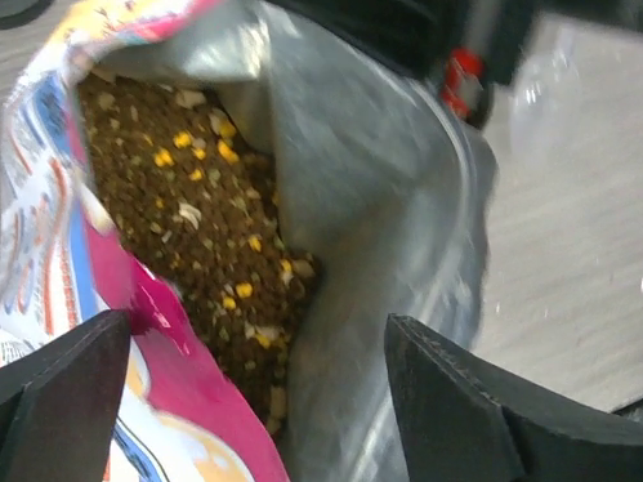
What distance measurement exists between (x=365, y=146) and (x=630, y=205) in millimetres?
439

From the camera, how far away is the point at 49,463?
0.293ft

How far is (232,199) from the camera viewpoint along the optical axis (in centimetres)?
35.1

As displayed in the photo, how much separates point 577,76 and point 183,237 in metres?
0.46

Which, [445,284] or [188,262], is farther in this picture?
[188,262]

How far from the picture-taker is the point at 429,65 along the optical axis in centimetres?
19.2

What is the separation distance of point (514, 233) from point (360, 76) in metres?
0.36

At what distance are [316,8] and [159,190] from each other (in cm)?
17.8

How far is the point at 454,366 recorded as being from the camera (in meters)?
0.10

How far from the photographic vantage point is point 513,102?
56.8 cm

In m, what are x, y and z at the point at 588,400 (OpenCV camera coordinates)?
(0.249, 0.150, 0.545)

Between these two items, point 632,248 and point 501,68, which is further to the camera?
point 632,248

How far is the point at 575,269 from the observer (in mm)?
561

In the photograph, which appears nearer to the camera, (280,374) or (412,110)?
(412,110)

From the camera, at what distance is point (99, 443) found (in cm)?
11.7

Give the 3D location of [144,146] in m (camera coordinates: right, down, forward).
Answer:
(-0.111, -0.059, 0.339)

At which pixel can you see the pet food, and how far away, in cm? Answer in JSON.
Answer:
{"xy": [196, 212], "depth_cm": 34.6}

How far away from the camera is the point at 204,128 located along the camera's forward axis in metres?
0.35
